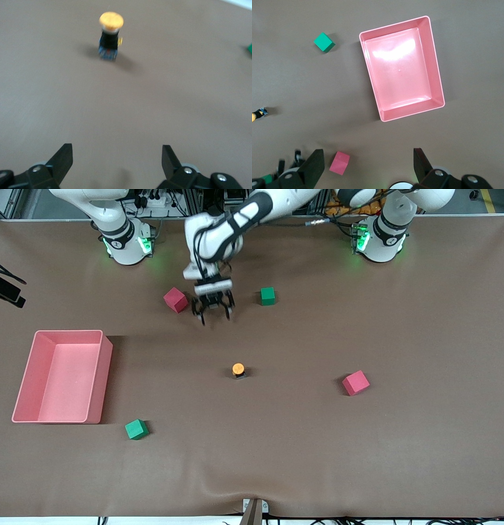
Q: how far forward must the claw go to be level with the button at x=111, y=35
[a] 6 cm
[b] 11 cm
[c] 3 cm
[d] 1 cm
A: b
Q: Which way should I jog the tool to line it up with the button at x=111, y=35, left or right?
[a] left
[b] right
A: a
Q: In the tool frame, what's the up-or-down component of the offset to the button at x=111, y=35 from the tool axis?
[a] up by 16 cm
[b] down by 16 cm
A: a
